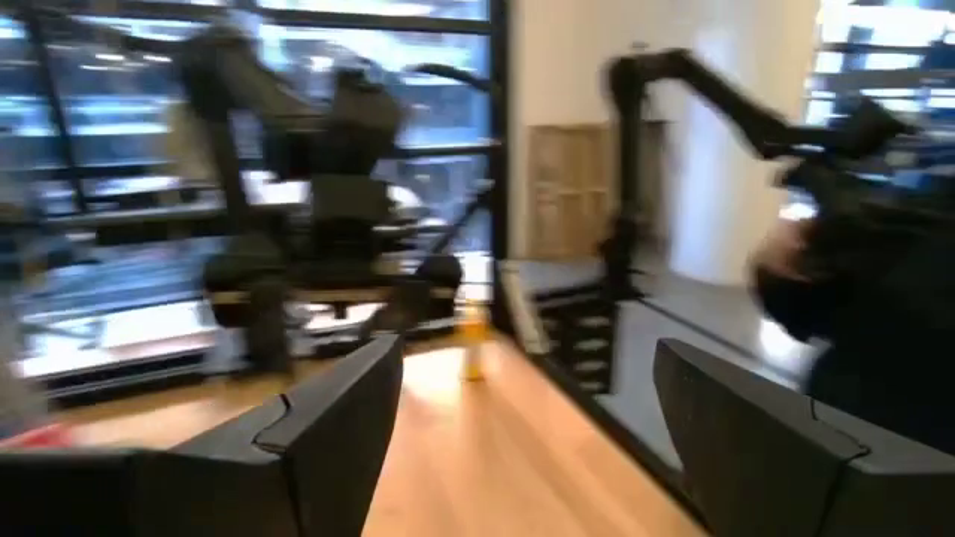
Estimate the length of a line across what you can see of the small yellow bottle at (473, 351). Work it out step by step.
Actual size ≈ 10.8 cm
Opposite edges: (473, 302), (473, 381)
Apparent size = 381 - 302 = 79 px
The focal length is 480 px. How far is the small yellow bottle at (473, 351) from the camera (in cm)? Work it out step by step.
Distance = focal length * actual size / apparent size = 480 * 10.8 / 79 = 65.6 cm
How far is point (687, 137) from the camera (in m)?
3.497
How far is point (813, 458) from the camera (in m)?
0.061
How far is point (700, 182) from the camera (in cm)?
341.1
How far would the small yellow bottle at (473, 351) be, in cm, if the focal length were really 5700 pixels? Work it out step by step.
Distance = focal length * actual size / apparent size = 5700 * 10.8 / 79 = 779.2 cm
